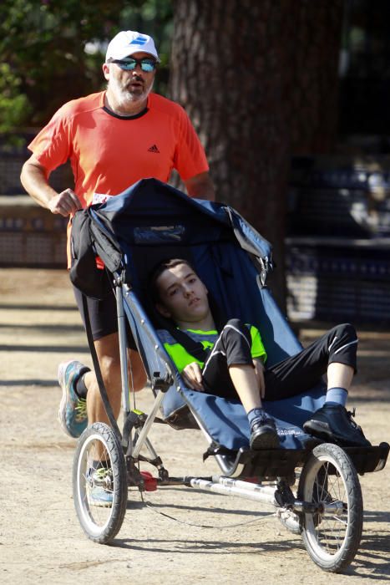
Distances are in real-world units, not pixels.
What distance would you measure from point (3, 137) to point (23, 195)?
0.93 m

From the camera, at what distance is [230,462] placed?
9922 mm

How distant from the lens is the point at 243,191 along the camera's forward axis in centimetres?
2233

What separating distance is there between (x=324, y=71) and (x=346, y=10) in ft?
41.2

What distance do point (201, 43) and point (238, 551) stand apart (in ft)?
39.3

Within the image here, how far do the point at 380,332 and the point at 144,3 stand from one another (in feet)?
27.4

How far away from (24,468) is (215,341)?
2.54 metres

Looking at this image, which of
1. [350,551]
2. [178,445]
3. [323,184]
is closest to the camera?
[350,551]

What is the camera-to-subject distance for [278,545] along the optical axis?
10875mm

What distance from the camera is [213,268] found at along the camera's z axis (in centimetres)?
1209

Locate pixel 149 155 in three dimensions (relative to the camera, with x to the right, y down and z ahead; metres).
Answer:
(-0.21, -0.65, 12.08)

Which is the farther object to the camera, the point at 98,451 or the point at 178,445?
the point at 178,445

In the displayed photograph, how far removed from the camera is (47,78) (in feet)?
104

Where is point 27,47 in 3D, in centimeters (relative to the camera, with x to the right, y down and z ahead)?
(-196, -287, 2986)

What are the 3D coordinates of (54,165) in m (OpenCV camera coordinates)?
(-0.67, -0.61, 12.24)

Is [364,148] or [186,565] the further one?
[364,148]

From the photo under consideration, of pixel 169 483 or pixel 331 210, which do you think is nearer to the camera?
pixel 169 483

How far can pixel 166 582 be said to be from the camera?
9.64m

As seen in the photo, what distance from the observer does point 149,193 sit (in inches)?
464

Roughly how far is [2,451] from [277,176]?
884cm

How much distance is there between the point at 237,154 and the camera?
73.0 ft

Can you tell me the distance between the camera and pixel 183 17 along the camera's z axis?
22.4 metres

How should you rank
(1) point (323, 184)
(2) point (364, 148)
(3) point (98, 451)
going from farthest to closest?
1. (2) point (364, 148)
2. (1) point (323, 184)
3. (3) point (98, 451)
